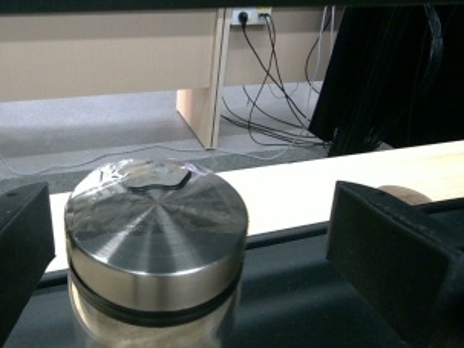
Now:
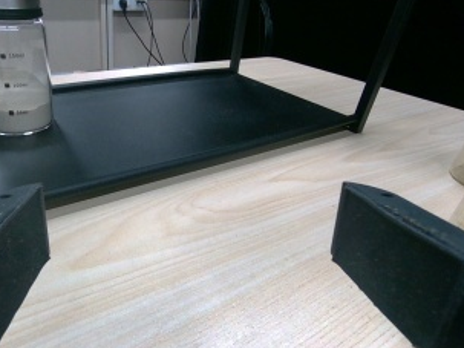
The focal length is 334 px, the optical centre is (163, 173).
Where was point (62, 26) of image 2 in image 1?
[172, 44]
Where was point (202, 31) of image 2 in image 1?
[339, 52]
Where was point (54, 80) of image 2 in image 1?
hidden
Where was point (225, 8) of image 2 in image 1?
[375, 25]
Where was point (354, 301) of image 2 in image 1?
out of view
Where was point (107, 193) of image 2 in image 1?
out of view
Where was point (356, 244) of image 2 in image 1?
on the gripper
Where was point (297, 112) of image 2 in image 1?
out of view
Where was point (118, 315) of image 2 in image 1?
out of view
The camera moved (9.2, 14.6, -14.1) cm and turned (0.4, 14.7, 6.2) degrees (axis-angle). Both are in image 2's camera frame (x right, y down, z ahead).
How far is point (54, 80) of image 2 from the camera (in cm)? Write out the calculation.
In image 1: hidden, so can't triangulate
Estimated depth ≈ 43.5 cm
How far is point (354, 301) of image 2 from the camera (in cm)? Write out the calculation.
In image 1: out of view, so can't triangulate
Estimated depth ≈ 16.0 cm
